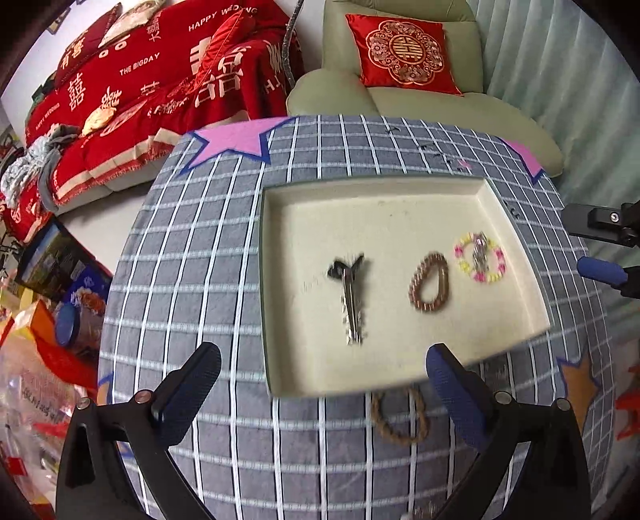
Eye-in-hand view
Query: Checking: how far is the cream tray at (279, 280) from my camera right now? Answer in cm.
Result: 23.5
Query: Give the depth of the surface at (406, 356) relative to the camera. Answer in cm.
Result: 20.2
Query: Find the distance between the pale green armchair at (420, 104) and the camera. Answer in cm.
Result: 62.2
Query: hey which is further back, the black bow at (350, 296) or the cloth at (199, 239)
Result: cloth
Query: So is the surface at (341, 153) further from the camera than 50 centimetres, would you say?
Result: no
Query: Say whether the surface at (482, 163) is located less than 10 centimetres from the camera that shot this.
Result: no
